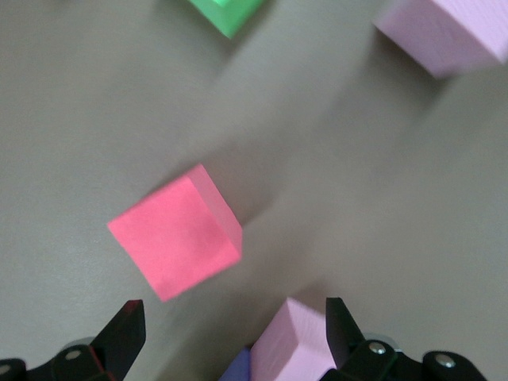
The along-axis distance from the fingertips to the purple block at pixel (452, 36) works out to 2.6 cm.
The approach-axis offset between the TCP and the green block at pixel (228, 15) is 4.0 cm.
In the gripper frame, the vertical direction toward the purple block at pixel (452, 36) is up.
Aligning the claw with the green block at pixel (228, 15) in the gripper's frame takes 0.6 cm to the left and 16.3 cm up.
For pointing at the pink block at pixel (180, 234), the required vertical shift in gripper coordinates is up.
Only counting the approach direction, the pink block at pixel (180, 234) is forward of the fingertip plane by 2.8 cm.
